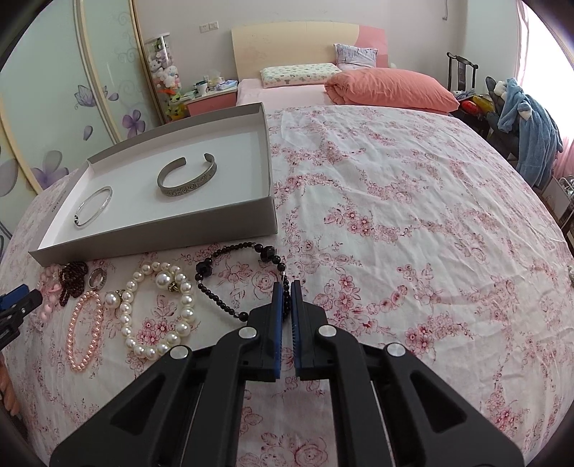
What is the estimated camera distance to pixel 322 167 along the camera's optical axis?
20.7 centimetres

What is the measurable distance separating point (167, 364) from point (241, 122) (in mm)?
292

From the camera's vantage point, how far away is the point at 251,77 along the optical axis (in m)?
1.670

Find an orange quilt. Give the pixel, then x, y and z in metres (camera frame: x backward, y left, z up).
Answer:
[391, 89], at (-0.835, -0.518, 0.705)

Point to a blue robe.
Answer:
(531, 125)

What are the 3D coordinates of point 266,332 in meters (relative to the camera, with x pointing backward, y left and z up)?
(-0.080, 0.008, -0.039)

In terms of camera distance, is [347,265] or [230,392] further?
[347,265]

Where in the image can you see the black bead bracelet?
[201, 268]

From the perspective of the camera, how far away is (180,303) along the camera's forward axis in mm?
129

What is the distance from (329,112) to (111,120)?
1637 millimetres

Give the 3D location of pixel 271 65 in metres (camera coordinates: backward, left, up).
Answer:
(-1.605, 0.137, 1.541)

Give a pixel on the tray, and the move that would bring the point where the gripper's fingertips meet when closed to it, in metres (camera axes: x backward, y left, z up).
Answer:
[161,240], offset (-0.016, 0.093, 0.031)

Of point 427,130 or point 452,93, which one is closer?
point 427,130

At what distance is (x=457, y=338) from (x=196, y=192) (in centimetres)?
24.1

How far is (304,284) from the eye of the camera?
0.435 ft

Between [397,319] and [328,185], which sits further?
[328,185]

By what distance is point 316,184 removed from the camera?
0.192 meters

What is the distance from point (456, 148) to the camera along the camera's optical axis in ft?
0.775

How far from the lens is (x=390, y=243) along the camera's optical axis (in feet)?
0.479

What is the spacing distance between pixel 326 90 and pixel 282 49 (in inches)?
31.39

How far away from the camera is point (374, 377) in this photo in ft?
0.209
